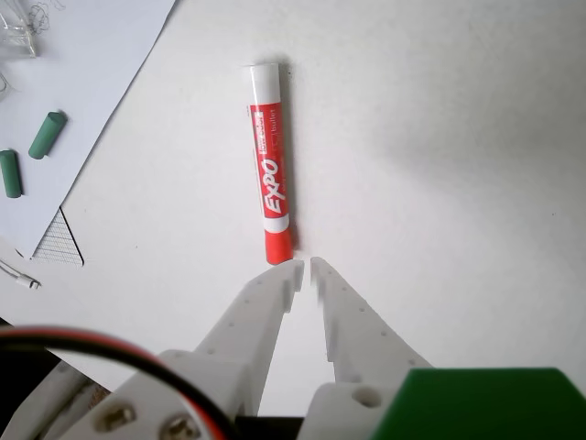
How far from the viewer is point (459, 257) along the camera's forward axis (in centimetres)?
17.9

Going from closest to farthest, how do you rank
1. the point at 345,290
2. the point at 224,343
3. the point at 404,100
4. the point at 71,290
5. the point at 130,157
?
the point at 224,343 < the point at 345,290 < the point at 404,100 < the point at 130,157 < the point at 71,290

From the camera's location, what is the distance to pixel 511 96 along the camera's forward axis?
0.137 m

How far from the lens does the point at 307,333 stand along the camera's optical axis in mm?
241

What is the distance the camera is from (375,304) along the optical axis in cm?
21.0

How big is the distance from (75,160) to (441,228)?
23.3 cm

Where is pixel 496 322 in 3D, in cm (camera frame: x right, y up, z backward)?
(12.5, -6.0, -19.4)

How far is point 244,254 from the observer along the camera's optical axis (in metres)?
0.217

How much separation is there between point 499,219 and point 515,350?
0.097 metres

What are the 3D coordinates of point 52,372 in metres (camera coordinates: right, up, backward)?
(-0.856, -0.533, -1.131)

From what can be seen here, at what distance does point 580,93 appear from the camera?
13.0cm

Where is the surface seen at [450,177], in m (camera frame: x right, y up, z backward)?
(0.080, 0.023, -0.159)

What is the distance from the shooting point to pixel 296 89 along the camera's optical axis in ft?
0.515

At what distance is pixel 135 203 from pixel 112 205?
0.064 feet

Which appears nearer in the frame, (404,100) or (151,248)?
(404,100)

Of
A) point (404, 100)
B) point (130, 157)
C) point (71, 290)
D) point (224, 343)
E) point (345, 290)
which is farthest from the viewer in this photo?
point (71, 290)

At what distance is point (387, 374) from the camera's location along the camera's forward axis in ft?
0.246

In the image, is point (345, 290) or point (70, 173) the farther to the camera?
point (70, 173)

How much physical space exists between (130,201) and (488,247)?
0.732 feet

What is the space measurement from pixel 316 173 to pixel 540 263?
0.423 feet

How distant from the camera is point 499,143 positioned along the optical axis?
0.481ft

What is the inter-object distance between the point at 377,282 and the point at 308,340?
8.0cm
